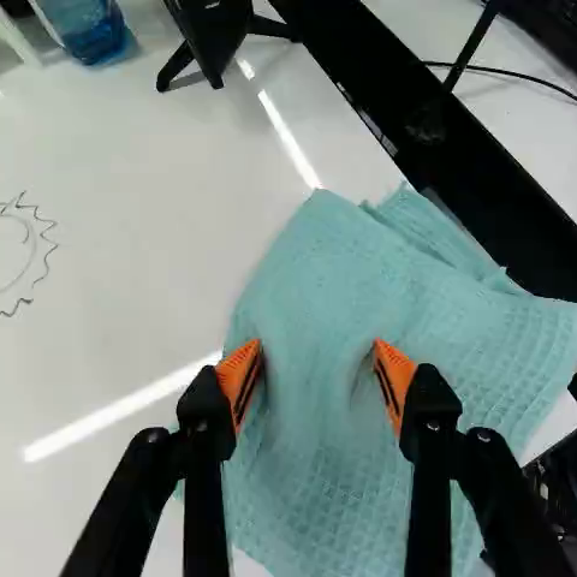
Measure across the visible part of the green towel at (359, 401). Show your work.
Physical span ≈ 26.6 cm
Endpoints: (253, 557), (471, 240)
Apparent span = √((471 − 253)² + (557 − 240)²) = 385 px
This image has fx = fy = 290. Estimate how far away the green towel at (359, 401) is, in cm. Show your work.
Depth = focal length × physical span / apparent span = 290 × 26.6 / 385 = 20.0 cm
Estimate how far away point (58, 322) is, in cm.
21.7
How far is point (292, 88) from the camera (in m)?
0.283
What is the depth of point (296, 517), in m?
0.173
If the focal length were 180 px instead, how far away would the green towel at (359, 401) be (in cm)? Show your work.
Depth = focal length × physical span / apparent span = 180 × 26.6 / 385 = 12.4 cm
